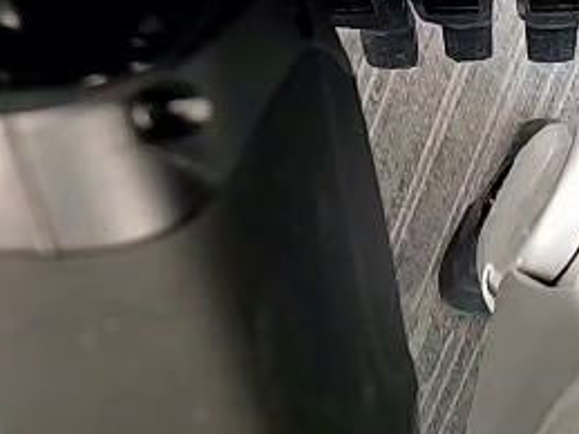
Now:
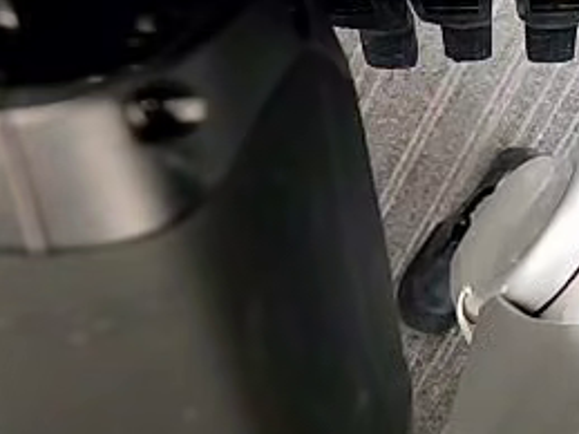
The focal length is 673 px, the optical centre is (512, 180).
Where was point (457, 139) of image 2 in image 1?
[478, 118]
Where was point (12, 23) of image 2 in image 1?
on the gripper
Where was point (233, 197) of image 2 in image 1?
on the gripper
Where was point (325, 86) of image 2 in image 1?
on the gripper
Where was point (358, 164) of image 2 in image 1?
on the gripper
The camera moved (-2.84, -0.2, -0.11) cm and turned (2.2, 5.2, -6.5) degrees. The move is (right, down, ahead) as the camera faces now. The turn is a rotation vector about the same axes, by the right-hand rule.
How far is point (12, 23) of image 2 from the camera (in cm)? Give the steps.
Match in image 1: it moves with the camera, so can't triangulate
Estimated depth ≈ 5.1 cm
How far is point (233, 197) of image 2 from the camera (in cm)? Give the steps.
Match in image 1: it moves with the camera, so can't triangulate
Estimated depth ≈ 5.0 cm
